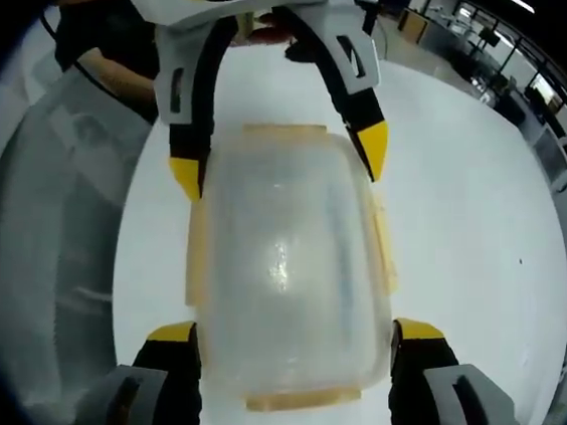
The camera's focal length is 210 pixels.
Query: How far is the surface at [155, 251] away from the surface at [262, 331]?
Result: 13.4 cm
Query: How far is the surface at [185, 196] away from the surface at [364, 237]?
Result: 17.3 cm
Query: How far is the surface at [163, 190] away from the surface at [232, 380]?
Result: 19.3 cm
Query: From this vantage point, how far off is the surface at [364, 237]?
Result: 14.3 cm
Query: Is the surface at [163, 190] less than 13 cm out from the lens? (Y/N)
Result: N
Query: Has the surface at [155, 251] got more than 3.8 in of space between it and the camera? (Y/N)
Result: Y
